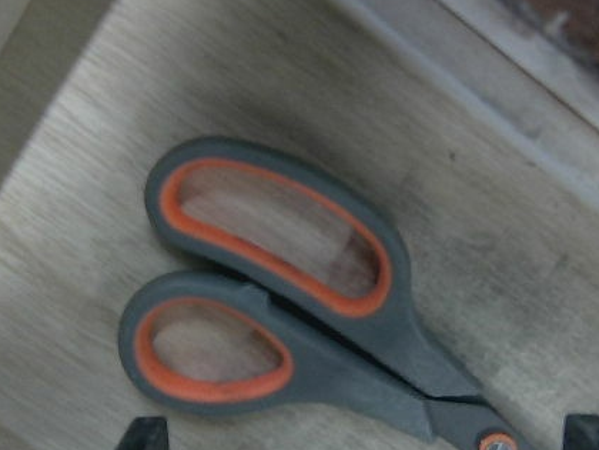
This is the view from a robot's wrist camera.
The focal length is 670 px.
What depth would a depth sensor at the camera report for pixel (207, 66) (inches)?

Pixel (207, 66) sits about 6.9 inches away.

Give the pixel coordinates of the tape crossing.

I don't see the tape crossing anywhere in the frame.

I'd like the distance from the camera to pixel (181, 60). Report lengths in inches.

Maybe 6.9 inches.

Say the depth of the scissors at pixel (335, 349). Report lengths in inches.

That's 7.0 inches.

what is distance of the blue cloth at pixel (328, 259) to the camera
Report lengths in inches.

I don't see a blue cloth.

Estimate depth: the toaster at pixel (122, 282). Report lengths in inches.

I don't see the toaster anywhere in the frame.

